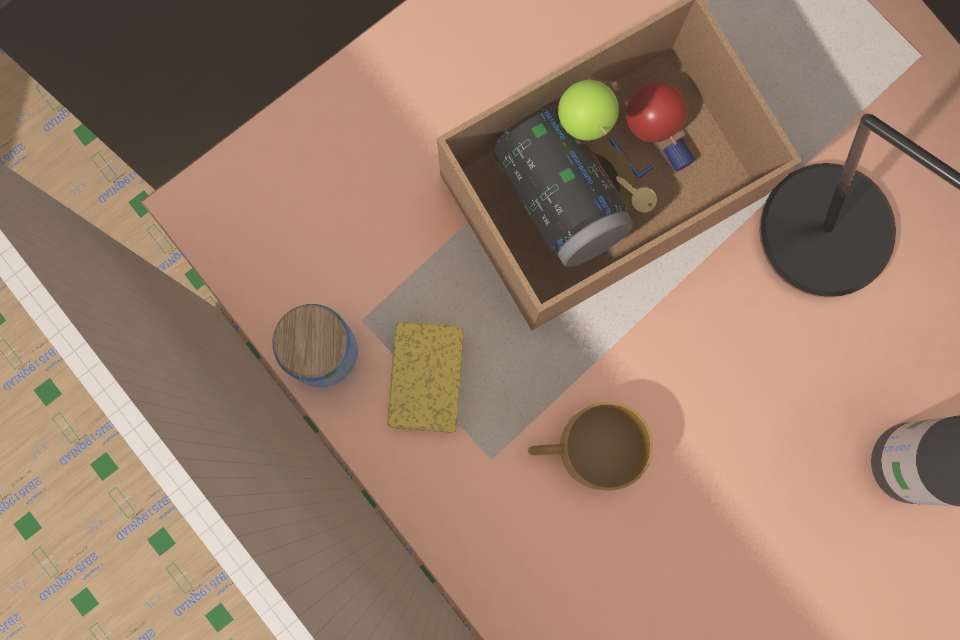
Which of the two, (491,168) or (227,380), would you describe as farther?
(227,380)

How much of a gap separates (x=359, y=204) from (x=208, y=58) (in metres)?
0.446

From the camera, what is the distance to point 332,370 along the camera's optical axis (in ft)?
4.687

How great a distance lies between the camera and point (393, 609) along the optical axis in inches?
59.97

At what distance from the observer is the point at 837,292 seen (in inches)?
60.12

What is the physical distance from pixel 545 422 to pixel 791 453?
0.269 m

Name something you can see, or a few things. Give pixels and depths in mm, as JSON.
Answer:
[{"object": "key", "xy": [640, 196], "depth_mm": 1496}, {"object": "cap", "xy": [679, 155], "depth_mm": 1532}]

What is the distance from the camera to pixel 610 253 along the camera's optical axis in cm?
154.4

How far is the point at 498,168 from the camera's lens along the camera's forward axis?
1.554 meters

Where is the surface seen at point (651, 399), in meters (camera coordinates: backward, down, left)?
(-1.532, 0.086, -0.187)

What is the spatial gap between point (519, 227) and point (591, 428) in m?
0.233

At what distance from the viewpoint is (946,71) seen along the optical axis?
5.168 ft

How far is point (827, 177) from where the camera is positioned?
60.62 inches

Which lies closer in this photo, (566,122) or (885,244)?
(566,122)

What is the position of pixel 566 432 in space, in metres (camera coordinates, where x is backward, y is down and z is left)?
(-1.449, 0.116, -0.089)

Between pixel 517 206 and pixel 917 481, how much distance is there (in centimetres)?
50.9

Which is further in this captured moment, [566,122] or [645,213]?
[645,213]

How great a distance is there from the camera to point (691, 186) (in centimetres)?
155.3
